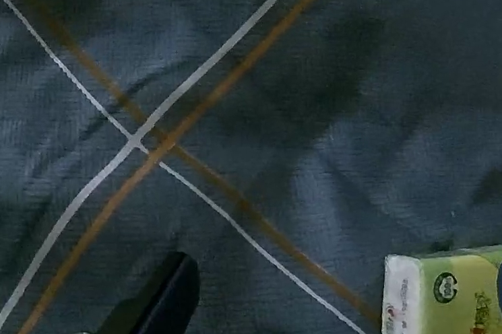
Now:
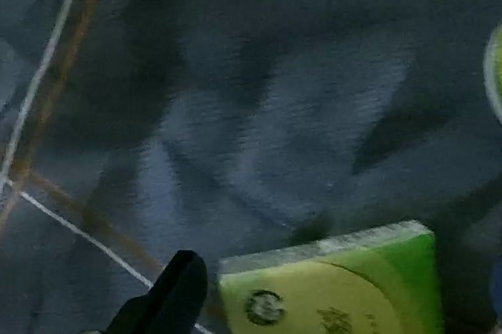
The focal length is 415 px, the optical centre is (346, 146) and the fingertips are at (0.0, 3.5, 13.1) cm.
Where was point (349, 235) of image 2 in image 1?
[478, 248]
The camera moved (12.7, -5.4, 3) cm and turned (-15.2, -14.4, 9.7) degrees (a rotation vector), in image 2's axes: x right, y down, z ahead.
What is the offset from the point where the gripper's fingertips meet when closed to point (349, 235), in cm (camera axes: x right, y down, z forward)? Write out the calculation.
Match in image 1: (478, 248)
Lens distortion: too large to triangulate
Depth ≈ 12.8 cm
Right of the camera = (x - centre x) × depth / focal length = (349 - 346) × 12.8 / 415 = 0.1 cm
Down from the camera = (y - centre y) × depth / focal length = (235 - 146) × 12.8 / 415 = 2.7 cm
Offset = (right, down, depth) - fingertips = (0.1, 2.7, 12.8) - (0.0, 3.5, 13.1) = (0.1, -0.8, -0.3) cm
Would the fingertips close on that exact spot? yes
